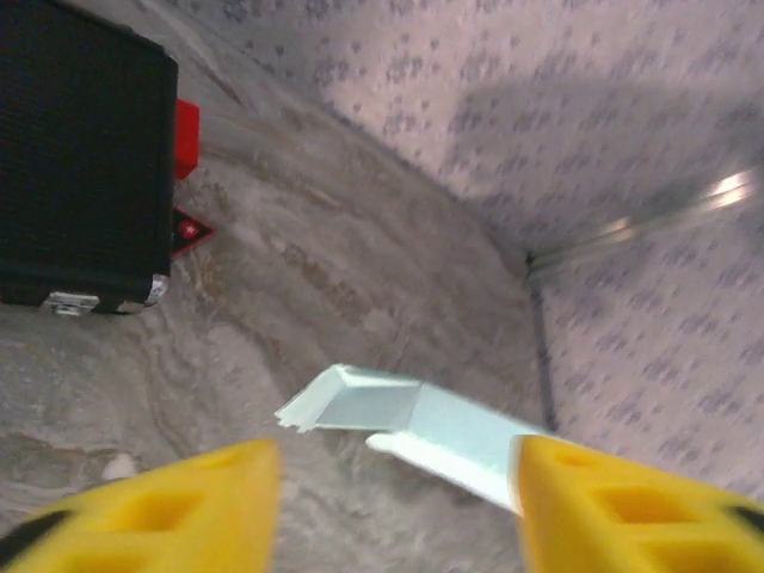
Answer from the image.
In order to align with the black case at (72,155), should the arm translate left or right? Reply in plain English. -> Horizontally, the black case at (72,155) is offset from the gripper to the left.
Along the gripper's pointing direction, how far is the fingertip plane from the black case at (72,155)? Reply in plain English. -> Along where the gripper points, the separation between its tips and the black case at (72,155) is 22.3 cm.
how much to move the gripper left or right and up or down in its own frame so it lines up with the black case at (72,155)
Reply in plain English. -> The alignment correction needed for the black case at (72,155) in the tool frame is 19.9 cm to the left and 2.2 cm up.
